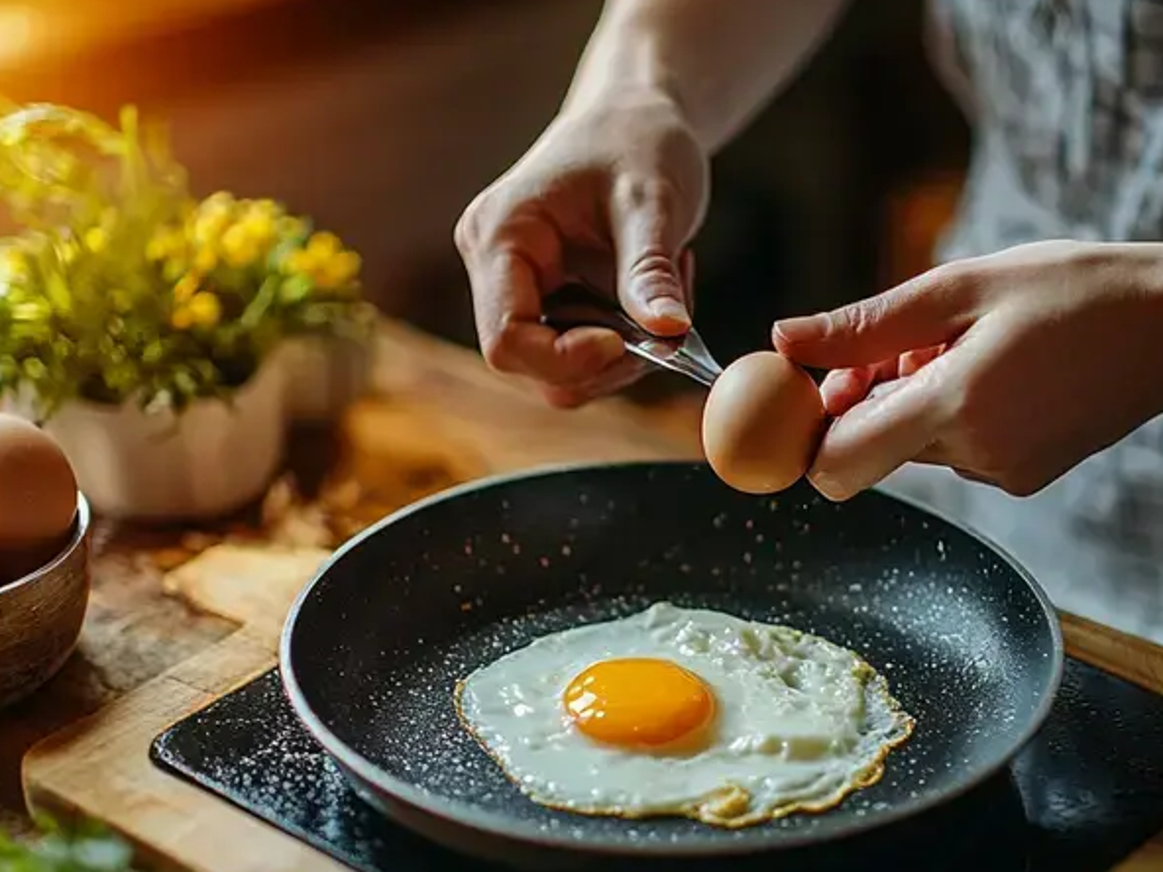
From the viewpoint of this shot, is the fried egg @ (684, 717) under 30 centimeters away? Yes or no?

no

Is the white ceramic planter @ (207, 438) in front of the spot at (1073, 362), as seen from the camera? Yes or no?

no

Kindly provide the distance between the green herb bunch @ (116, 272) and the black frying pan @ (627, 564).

It's about 207 millimeters.

